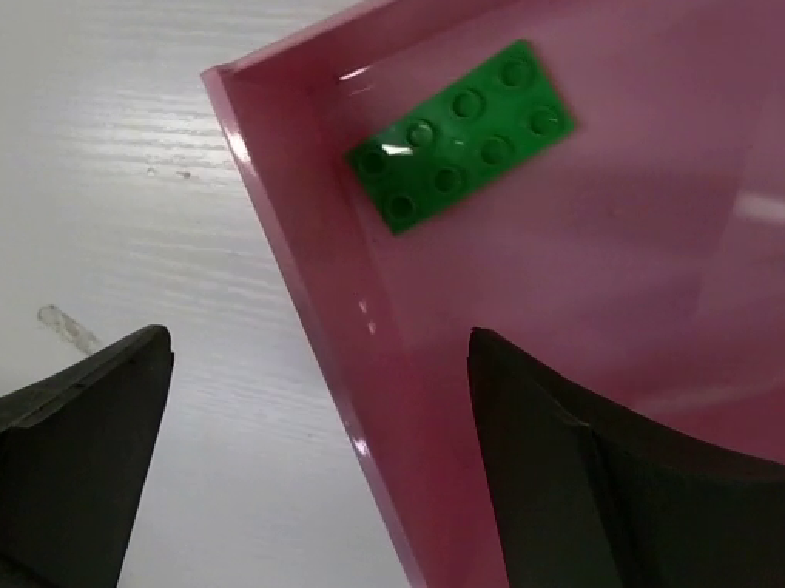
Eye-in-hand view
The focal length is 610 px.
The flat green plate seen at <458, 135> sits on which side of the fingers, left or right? right
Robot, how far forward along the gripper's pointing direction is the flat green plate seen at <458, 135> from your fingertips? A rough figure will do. 7 cm
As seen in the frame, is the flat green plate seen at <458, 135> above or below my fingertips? above
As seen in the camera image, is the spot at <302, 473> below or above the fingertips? below
